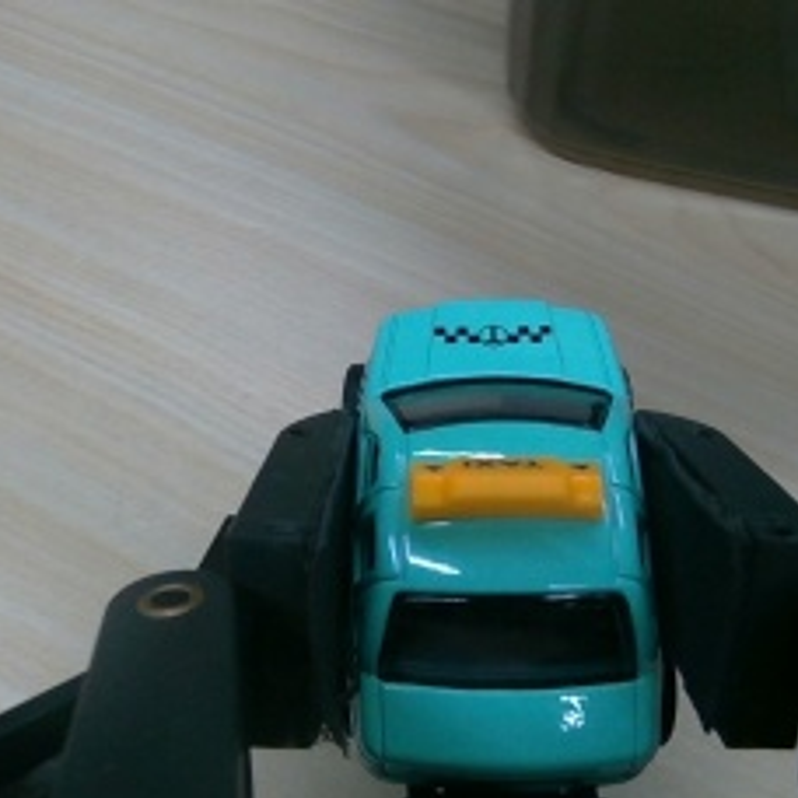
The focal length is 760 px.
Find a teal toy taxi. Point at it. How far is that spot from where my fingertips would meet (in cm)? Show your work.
Where the fingertips would meet: at (489, 463), depth ≈ 11.2 cm
Teal toy taxi: at (509, 670), depth ≈ 7.6 cm
Forward = object depth − fingertip depth = 7.6 − 11.2 = -3.6 cm
Right of the fingertips ≈ -0.1 cm
Down from the fingertips ≈ 1.8 cm
Straight-line distance = √(forward² + right² + down²) = √((-3.6)² + (-0.1)² + 1.8²) = 4.0 cm
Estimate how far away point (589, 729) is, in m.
0.07
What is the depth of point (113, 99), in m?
0.21
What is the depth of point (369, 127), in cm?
20.7
